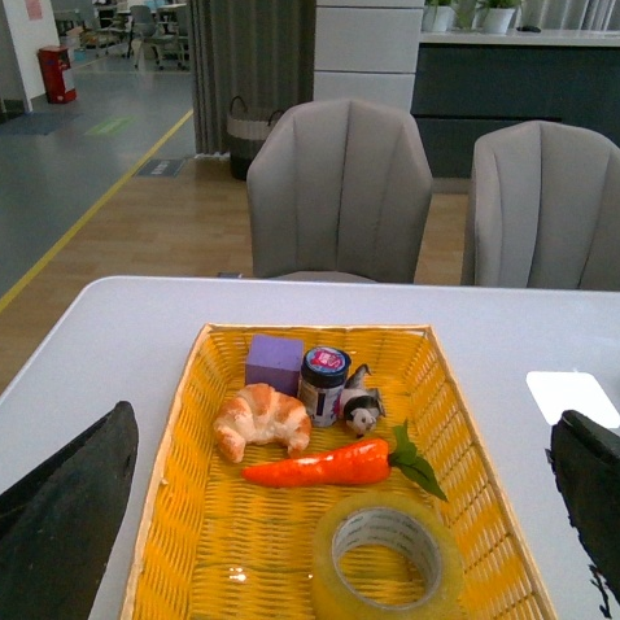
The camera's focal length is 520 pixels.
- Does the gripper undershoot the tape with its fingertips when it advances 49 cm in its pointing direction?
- No.
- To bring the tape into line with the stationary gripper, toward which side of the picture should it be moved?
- Left.
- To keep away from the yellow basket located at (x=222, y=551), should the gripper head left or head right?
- Right.
